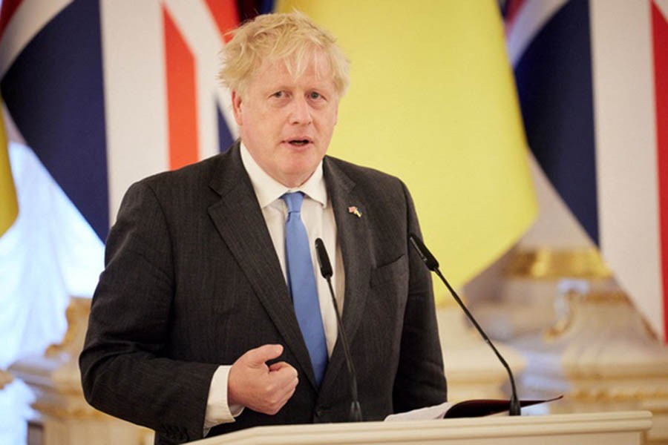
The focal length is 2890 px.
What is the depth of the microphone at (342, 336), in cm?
435.2
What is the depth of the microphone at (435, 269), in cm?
444.7
